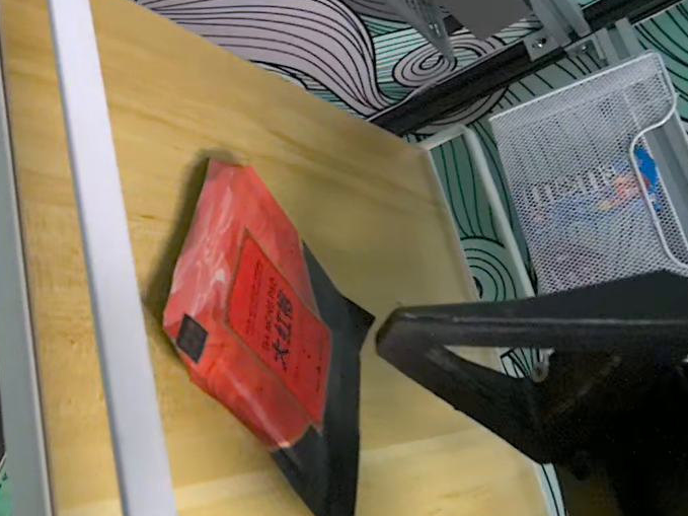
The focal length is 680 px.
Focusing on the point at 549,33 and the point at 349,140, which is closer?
the point at 349,140

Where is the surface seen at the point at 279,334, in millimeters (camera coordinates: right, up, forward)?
(-20, -21, 208)

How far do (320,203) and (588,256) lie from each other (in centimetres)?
55.5

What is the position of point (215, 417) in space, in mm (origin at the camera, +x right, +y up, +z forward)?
(-35, -40, 184)

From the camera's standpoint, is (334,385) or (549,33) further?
(549,33)

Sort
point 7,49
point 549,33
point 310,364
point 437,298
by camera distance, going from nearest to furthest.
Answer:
1. point 7,49
2. point 310,364
3. point 437,298
4. point 549,33

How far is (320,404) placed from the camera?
0.721 feet

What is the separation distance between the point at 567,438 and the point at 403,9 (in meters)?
0.31

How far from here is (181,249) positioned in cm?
19.0

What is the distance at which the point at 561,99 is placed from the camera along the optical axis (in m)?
0.79

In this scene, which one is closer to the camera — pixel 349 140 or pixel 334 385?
pixel 334 385

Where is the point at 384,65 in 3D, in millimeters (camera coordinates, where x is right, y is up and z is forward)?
(40, 217, 866)

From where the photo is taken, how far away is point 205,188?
0.20 metres

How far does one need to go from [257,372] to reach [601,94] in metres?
0.66

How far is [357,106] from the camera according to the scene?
93.7 cm

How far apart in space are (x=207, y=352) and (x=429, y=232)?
209 mm

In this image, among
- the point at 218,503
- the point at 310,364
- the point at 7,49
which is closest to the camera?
the point at 7,49

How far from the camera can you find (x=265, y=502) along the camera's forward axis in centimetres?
19.1

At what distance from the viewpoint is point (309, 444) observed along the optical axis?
0.687ft

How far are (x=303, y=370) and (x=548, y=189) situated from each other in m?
0.64

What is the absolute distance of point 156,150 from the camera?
7.67 inches

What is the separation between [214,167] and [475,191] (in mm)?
742

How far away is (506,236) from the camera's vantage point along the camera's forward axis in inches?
35.52
